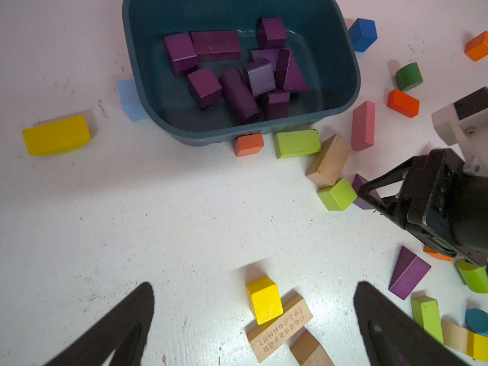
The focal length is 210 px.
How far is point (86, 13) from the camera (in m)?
0.242
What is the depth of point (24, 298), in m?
0.189
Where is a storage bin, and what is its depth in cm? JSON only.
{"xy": [149, 43], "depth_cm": 23.8}
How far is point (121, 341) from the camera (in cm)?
7.3
